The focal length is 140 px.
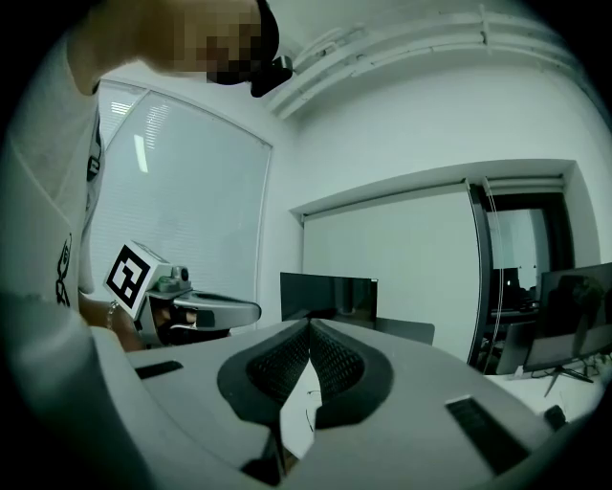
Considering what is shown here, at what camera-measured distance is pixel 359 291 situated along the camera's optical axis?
0.631 m

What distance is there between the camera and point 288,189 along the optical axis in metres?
1.360

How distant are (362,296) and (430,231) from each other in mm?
584

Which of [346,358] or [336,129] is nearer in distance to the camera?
[346,358]

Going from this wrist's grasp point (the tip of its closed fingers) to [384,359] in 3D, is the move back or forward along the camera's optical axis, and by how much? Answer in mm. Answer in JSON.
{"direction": "back", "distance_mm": 57}

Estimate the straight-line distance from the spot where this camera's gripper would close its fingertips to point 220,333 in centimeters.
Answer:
9.6

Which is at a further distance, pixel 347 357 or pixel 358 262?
pixel 358 262

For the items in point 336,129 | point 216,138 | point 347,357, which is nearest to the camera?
point 347,357

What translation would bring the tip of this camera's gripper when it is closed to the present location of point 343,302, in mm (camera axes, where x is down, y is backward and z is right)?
(219, -560, 175)

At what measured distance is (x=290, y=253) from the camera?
1.368 meters

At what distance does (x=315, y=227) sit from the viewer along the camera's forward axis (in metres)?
1.272

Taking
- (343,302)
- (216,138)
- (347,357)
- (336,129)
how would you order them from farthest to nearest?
(336,129)
(216,138)
(343,302)
(347,357)

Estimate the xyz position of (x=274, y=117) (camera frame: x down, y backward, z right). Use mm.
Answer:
(-1562, -1379, -412)

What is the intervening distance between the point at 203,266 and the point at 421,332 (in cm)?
128.0

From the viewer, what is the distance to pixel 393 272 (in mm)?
823

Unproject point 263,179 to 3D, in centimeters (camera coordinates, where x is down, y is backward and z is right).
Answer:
(-63.6, -126.2, -43.1)

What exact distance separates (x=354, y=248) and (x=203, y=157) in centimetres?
133.1

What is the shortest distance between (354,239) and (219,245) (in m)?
0.968

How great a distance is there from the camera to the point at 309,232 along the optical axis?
130.6 centimetres

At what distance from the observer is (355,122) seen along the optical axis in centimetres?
98.1

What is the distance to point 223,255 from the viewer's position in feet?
3.095

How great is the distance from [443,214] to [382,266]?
1.627 ft

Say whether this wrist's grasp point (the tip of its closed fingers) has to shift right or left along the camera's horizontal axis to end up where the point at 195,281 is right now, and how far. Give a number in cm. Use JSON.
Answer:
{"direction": "left", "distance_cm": 72.3}

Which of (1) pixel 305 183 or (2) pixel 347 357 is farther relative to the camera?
(1) pixel 305 183

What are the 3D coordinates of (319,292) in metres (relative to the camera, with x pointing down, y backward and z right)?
(0.244, -0.751, 0.057)

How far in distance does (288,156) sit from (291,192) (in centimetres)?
56.2

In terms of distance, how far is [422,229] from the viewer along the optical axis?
0.746m
